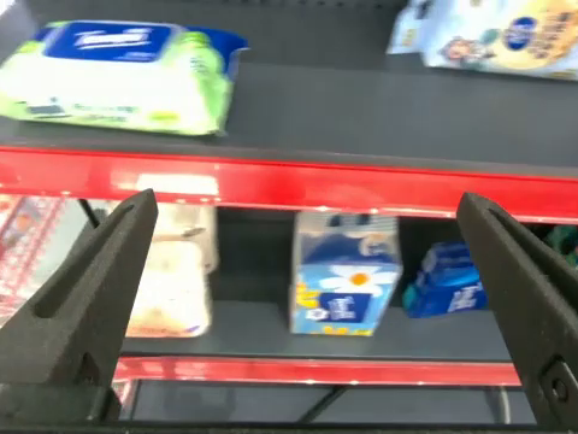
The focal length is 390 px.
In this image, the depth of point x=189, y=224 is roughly 612 millimetres.
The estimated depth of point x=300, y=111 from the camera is 355 millimetres.
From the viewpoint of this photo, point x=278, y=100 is 364 millimetres away.
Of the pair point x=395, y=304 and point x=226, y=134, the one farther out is point x=395, y=304.
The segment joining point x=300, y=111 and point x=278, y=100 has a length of 25 millimetres.
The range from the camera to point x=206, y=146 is 310 millimetres.
